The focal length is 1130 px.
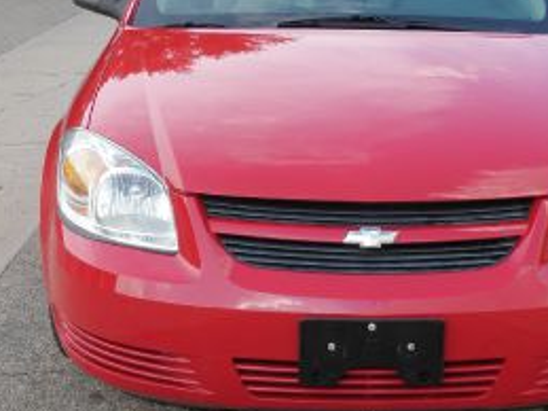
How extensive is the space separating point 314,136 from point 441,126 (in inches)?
13.7

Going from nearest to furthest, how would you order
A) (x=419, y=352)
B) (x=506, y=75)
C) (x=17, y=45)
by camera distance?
(x=419, y=352), (x=506, y=75), (x=17, y=45)

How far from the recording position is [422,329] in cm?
271

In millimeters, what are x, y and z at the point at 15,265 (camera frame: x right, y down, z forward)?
(-1065, 245, 4823)

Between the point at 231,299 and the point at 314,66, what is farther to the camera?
the point at 314,66

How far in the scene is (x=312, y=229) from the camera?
2785mm

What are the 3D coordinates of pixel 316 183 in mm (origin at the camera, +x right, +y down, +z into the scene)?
(106, -56, 2811)

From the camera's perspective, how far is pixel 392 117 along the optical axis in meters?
3.07

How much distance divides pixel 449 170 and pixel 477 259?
0.24 metres

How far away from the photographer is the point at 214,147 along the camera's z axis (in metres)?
2.98

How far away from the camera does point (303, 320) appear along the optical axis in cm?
272

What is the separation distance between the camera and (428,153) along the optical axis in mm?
2902

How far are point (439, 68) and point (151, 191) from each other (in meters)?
1.02

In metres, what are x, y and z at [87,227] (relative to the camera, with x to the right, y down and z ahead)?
(-0.49, 0.06, 3.03)

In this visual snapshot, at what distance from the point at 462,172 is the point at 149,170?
2.67ft

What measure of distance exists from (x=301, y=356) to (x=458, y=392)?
403 mm

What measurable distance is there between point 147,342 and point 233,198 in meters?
0.42

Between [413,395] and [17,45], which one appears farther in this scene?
[17,45]

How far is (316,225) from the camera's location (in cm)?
279

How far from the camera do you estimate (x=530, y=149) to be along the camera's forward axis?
2.97 metres

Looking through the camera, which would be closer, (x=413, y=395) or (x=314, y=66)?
(x=413, y=395)

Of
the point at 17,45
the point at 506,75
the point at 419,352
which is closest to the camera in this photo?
the point at 419,352

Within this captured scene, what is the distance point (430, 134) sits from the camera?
9.79 ft
